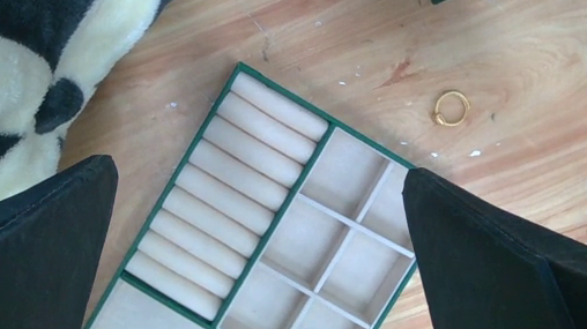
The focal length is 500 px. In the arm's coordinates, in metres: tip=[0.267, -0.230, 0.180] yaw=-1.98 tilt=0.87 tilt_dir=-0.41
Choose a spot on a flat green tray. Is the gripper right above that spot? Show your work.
Flat green tray: pixel (207, 126)
Going straight down, the gripper lands at: (262, 141)
Gap right in the picture ~ -0.032 m
Gap up in the picture ~ 0.009 m
Picture right, in the arm's axes = (cos(yaw), sin(yaw)) = (cos(-1.98), sin(-1.98)) = (-0.398, -0.917)
Picture up, in the arm's axes = (-sin(yaw), cos(yaw)) = (0.917, -0.398)
Move = gap right * picture right + gap up * picture up = -0.032 * (-0.398, -0.917) + 0.009 * (0.917, -0.398) = (0.021, 0.026) m
Goal = tip + move = (0.267, -0.230) + (0.021, 0.026) = (0.288, -0.204) m
Length of the move = sqrt(0.021**2 + 0.026**2) = 0.033 m
Lined up (within 0.02 m)? 0.033 >= 0.02, so no
